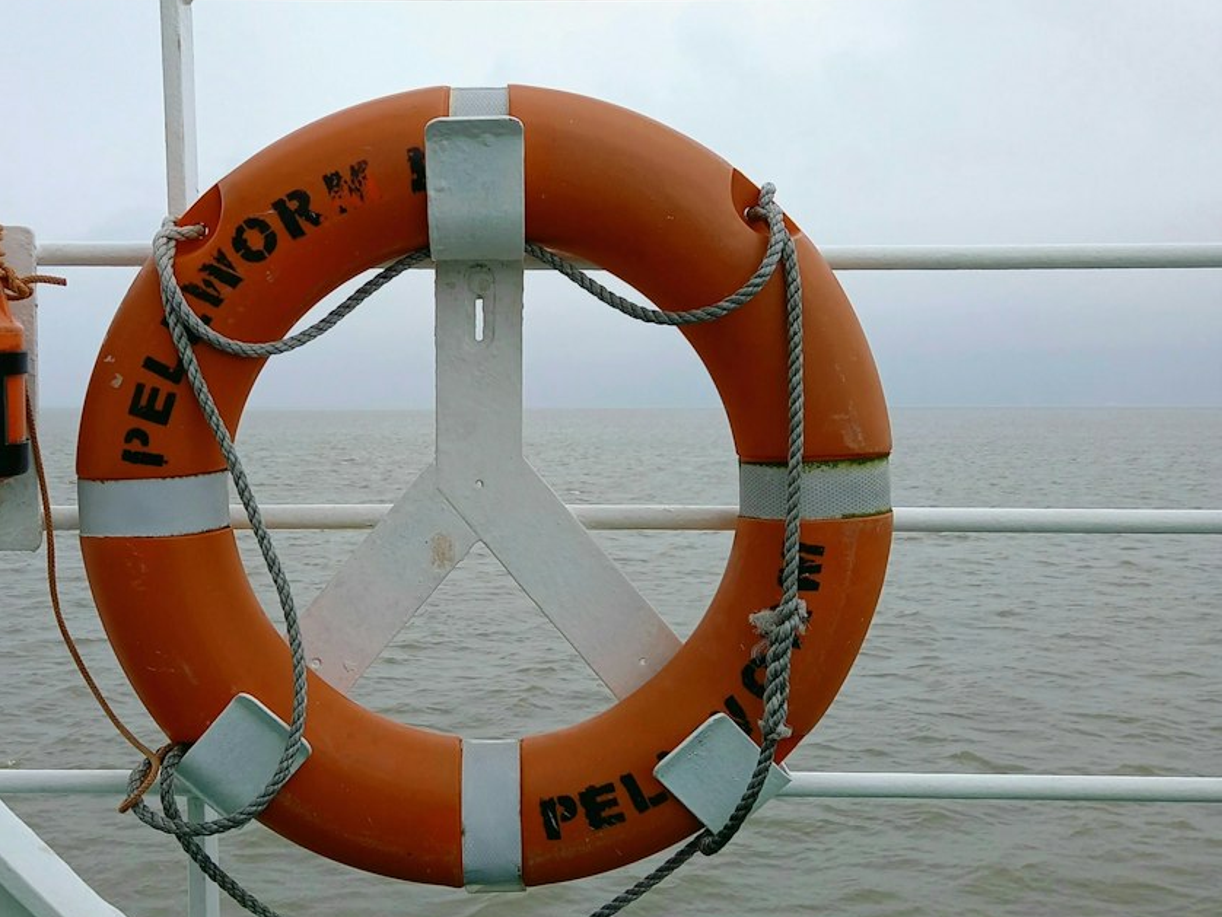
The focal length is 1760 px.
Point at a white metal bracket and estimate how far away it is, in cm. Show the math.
Position in the image: (715, 771)
Edge pixels: (655, 771), (788, 771)
Span in the image = 788 - 655 = 133 px
True span ≈ 12.2 cm
Depth = focal length * true span / span in the image = 1760 * 12.2 / 133 = 161.4 cm
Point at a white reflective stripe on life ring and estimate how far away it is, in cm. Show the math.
Position in the image: (153, 506)
Edge pixels: (78, 512), (229, 502)
Span in the image = sqrt((229 - 78)^2 + (512 - 502)^2) = 151 px
True span ≈ 14.0 cm
Depth = focal length * true span / span in the image = 1760 * 14.0 / 151 = 163.2 cm
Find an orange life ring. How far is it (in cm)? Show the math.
Position in the image: (381, 222)
Edge pixels: (89, 519), (888, 432)
Span in the image = sqrt((888 - 89)^2 + (519 - 432)^2) = 804 px
True span ≈ 74.5 cm
Depth = focal length * true span / span in the image = 1760 * 74.5 / 804 = 163.1 cm
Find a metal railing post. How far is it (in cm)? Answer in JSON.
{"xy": [178, 88], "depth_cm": 163.0}
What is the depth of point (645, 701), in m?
1.674
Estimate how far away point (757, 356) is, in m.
1.632
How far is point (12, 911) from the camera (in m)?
1.738
